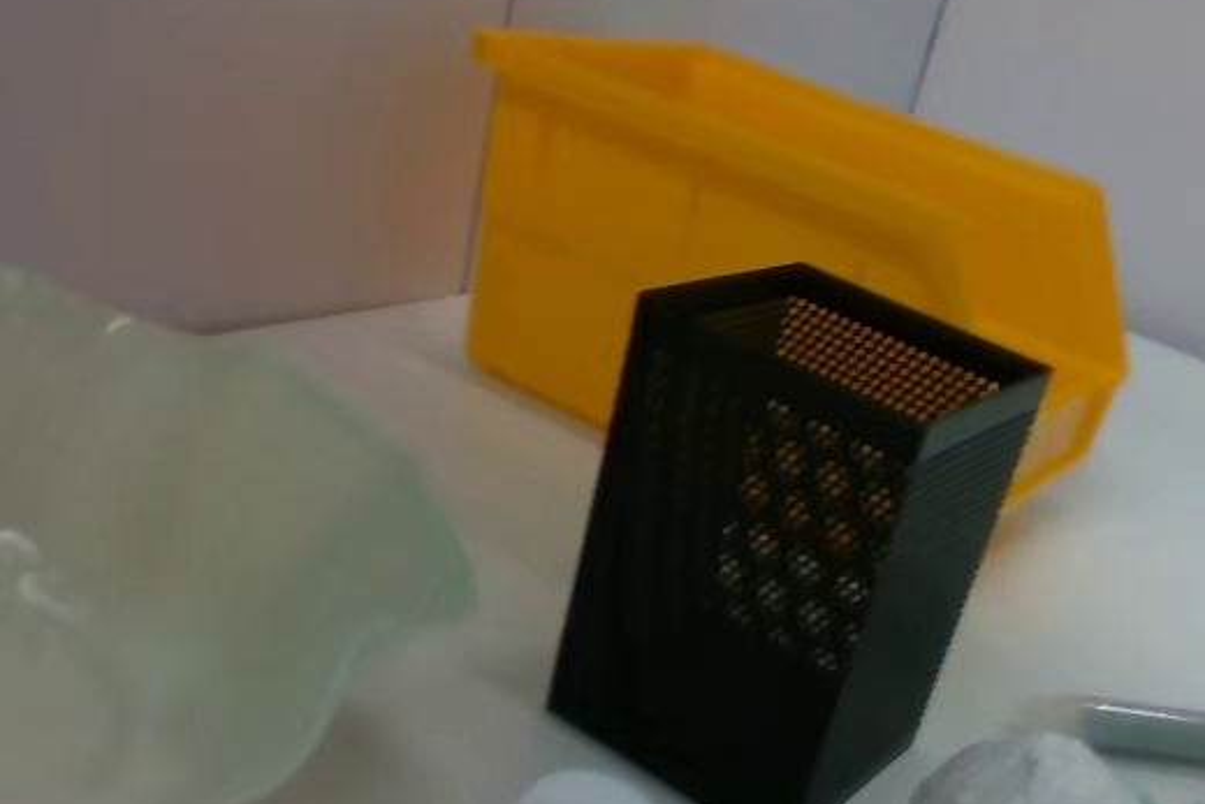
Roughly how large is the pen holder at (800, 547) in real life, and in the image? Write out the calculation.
True span ≈ 13.0 cm
Opposite edges: (673, 789), (862, 291)
Apparent span = √((862 - 673)² + (789 - 291)²) = 533 px
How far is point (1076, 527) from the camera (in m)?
0.54
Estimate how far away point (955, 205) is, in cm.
53.7
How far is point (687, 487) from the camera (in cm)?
30.5
